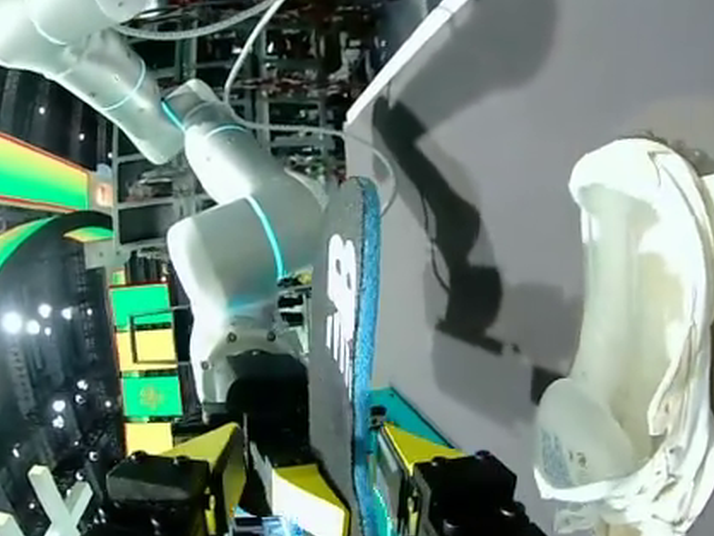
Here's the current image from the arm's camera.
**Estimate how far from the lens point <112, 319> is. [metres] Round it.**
About 5.55 m from the camera.

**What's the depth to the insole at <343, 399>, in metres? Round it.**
Maybe 0.11 m.

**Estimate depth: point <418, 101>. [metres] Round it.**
0.53 m from the camera.

